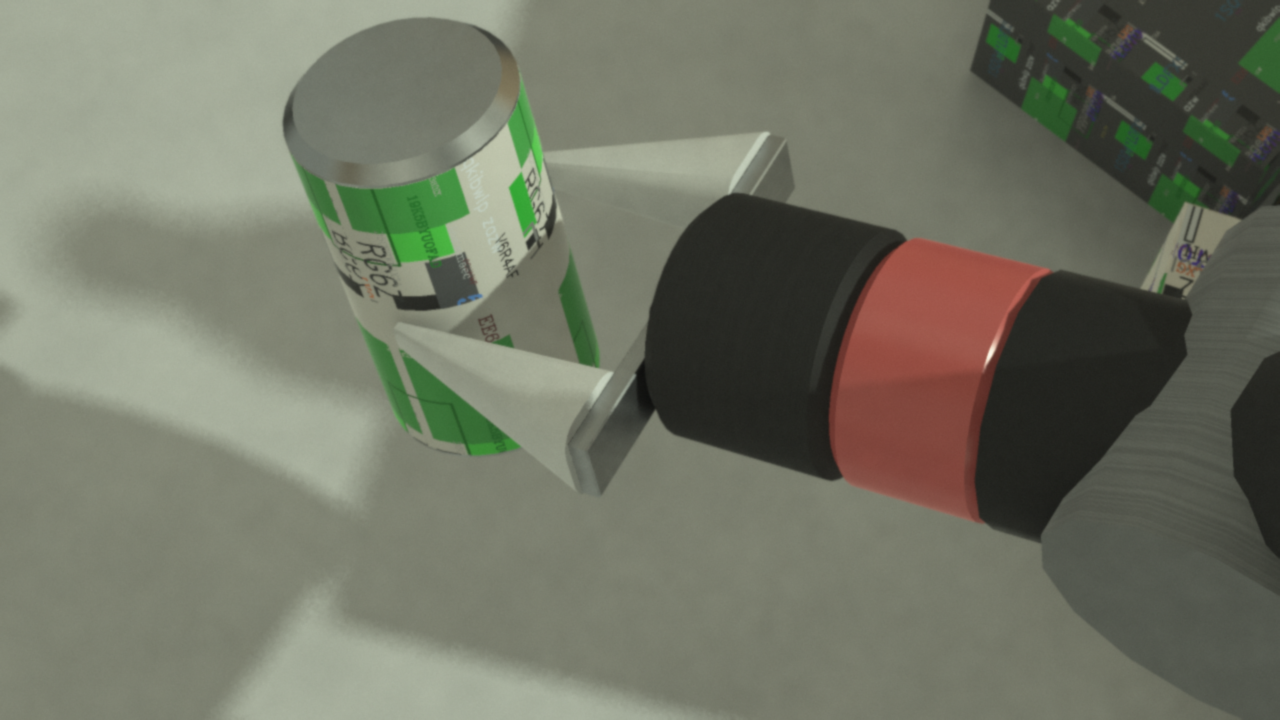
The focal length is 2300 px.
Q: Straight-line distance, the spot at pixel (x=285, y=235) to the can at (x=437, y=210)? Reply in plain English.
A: 33.0 cm
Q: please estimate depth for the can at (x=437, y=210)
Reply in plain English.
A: 61.0 cm from the camera.
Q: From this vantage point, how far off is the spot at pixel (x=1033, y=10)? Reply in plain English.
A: It's 89.0 cm away.
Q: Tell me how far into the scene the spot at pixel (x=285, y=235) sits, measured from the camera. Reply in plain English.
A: Maybe 92.8 cm.
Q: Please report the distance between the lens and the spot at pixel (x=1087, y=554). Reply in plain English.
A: 54.6 cm, roughly.
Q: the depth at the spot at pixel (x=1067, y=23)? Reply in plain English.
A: About 88.1 cm from the camera.
